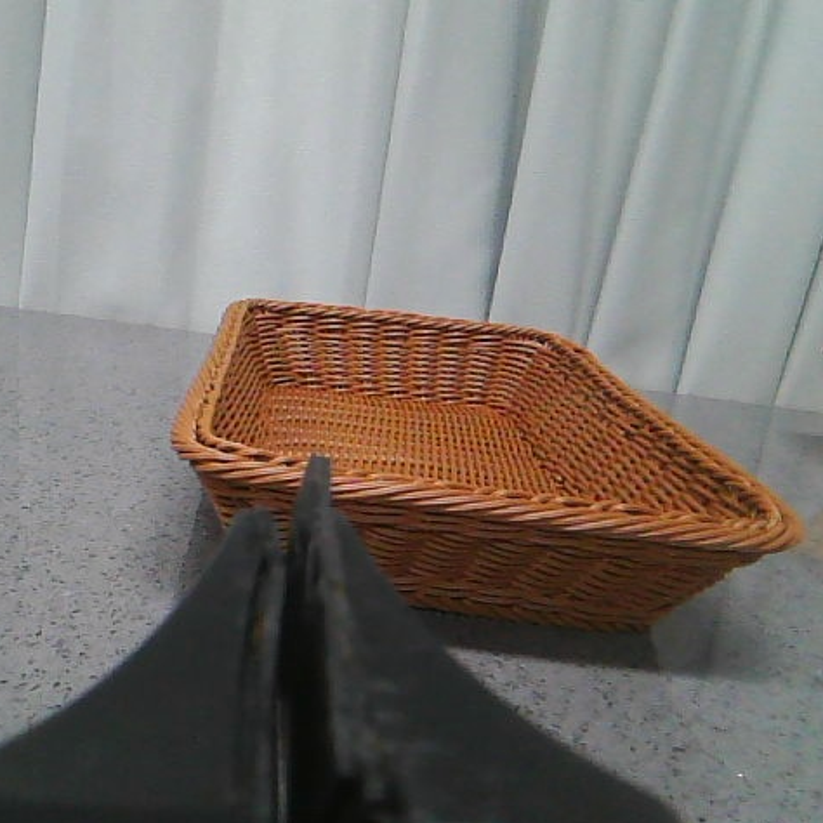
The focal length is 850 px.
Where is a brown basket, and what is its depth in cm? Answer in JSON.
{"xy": [471, 459], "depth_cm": 49.7}
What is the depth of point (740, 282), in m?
0.779
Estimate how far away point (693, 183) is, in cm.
76.3
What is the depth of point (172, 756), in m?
0.061
